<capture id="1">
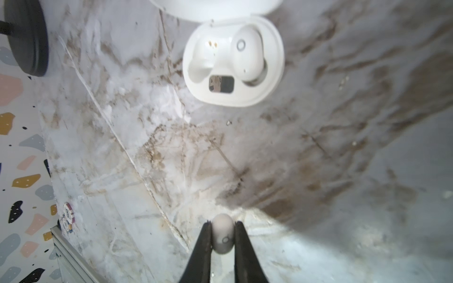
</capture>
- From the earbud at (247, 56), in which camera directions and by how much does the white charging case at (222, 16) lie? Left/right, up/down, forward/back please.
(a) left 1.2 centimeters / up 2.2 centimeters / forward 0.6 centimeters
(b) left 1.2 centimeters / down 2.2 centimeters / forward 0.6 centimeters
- (a)
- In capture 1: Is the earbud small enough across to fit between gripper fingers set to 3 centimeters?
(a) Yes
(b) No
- (a)
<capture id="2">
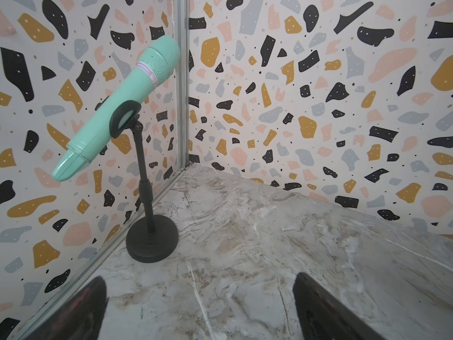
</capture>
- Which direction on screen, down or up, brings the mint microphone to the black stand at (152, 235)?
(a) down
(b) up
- (a)
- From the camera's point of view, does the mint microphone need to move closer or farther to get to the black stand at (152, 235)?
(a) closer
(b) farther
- (b)
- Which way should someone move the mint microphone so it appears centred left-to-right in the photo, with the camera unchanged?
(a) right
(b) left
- (a)
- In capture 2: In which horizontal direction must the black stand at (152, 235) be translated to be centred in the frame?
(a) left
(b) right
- (b)
